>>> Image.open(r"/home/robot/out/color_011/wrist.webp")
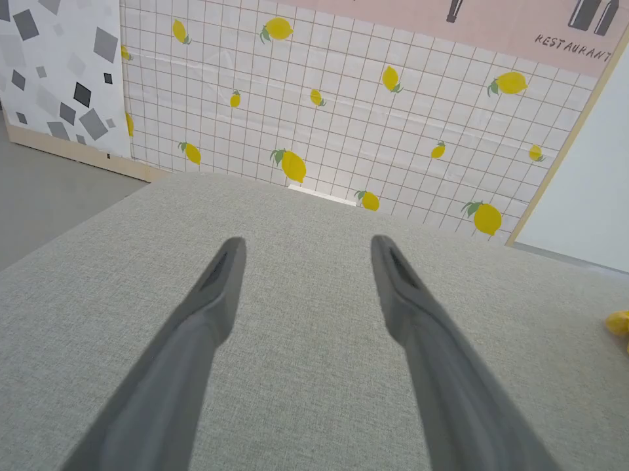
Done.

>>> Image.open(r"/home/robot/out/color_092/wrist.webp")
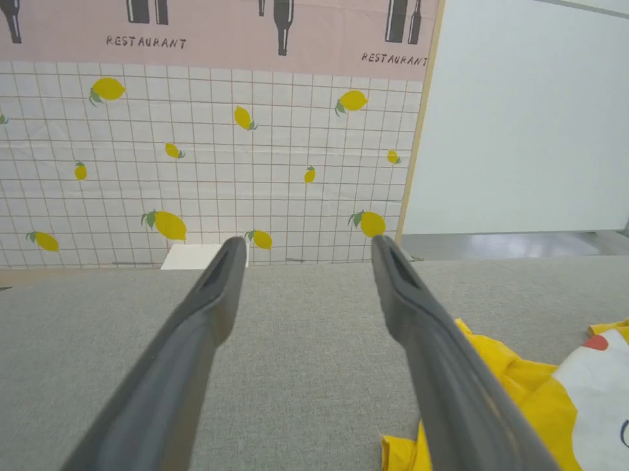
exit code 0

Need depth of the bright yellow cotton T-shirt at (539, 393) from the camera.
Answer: 249 millimeters.
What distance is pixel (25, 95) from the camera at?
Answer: 668 millimeters.
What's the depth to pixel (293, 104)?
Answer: 790 millimeters.
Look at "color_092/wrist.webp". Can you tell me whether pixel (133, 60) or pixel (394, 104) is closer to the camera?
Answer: Pixel (133, 60).
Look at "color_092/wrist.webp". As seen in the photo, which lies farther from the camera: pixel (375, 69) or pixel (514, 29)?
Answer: Pixel (514, 29).
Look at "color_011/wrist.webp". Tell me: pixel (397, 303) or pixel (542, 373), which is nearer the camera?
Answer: Pixel (397, 303).
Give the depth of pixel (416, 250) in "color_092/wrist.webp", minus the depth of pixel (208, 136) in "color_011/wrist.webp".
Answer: 294 millimeters.
